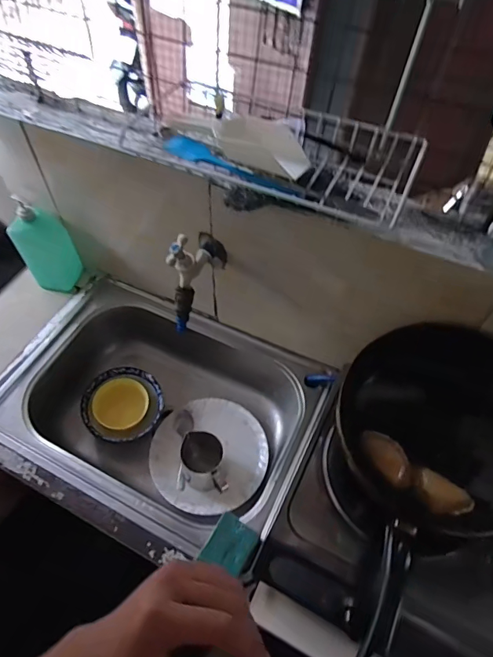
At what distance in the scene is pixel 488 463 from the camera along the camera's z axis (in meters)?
0.610

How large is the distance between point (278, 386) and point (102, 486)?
417mm

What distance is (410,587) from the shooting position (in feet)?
2.242

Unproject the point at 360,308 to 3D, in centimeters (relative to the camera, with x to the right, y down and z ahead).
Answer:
(19.8, -3.4, 75.9)

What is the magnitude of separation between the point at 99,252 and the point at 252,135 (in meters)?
0.551

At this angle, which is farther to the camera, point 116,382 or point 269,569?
point 116,382

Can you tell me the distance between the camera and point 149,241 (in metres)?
1.006

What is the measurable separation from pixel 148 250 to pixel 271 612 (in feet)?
2.535

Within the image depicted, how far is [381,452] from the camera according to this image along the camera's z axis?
0.618 m

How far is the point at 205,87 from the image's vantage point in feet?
2.058

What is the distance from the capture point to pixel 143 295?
39.26 inches

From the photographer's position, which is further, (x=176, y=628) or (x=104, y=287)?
(x=104, y=287)

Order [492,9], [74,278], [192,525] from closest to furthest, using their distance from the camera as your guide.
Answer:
[492,9] → [192,525] → [74,278]

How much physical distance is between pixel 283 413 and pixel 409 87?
63.4cm

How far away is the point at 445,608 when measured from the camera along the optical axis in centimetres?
65.7

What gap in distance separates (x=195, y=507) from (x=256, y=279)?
0.485m

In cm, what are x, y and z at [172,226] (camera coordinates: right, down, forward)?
(-17.5, -23.8, 100.0)

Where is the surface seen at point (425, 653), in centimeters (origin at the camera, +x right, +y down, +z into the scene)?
(26.6, 48.6, 64.1)

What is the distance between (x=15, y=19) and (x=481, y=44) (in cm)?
82.9

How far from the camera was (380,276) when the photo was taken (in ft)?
2.287

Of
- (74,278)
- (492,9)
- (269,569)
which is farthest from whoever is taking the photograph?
(74,278)

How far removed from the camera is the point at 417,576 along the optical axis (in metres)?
0.684

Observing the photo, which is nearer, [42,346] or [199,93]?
[199,93]
